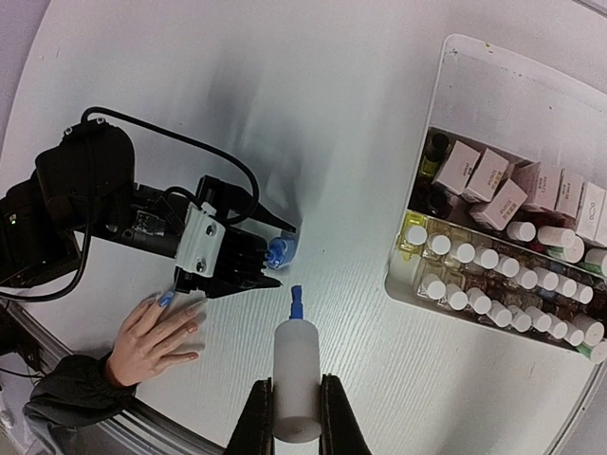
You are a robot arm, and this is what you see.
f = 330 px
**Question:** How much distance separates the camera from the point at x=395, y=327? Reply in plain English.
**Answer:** It's about 0.315 m away.

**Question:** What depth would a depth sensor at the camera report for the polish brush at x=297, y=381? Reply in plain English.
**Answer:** The depth is 0.088 m.

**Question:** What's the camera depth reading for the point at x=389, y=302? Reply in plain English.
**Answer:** About 0.316 m from the camera.

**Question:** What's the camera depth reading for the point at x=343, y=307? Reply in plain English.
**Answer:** 0.329 m or so.

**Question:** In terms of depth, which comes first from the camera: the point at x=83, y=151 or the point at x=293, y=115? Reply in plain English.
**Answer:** I'd say the point at x=83, y=151.

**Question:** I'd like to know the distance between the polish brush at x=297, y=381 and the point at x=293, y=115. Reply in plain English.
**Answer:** Around 0.298 m, point to point.

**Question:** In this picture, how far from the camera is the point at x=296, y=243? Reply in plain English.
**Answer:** About 0.339 m.

